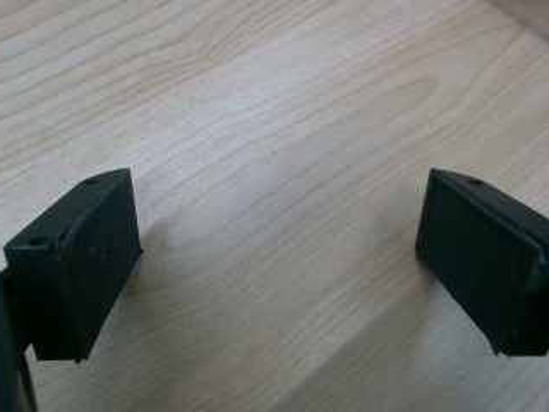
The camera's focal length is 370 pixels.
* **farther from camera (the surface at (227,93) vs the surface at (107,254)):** surface at (227,93)
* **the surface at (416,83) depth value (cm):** 12.9
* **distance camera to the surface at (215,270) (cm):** 9.8
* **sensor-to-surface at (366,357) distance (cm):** 9.2
